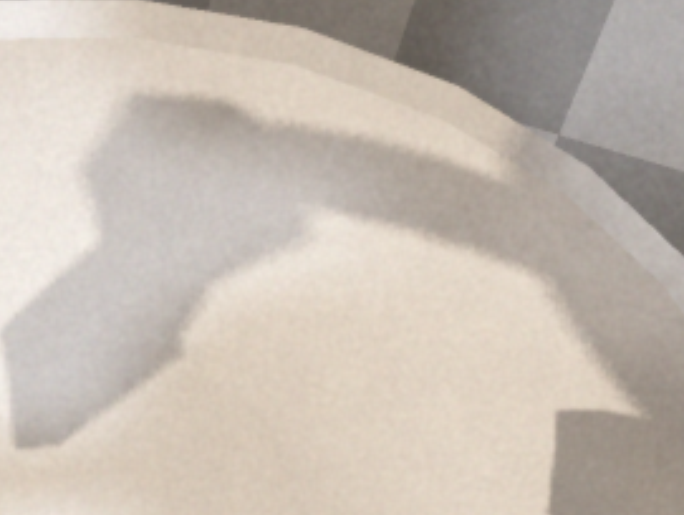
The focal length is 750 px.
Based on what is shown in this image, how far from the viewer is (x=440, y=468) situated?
12.0cm

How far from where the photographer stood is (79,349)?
0.347 ft

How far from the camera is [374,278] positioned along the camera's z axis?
0.337 ft

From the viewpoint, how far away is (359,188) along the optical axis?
0.293ft

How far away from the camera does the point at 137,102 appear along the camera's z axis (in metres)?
0.077

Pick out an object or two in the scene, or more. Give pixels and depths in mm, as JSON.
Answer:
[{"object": "bowl", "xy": [61, 448], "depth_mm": 110}]

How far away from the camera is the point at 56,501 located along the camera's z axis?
11.2 cm
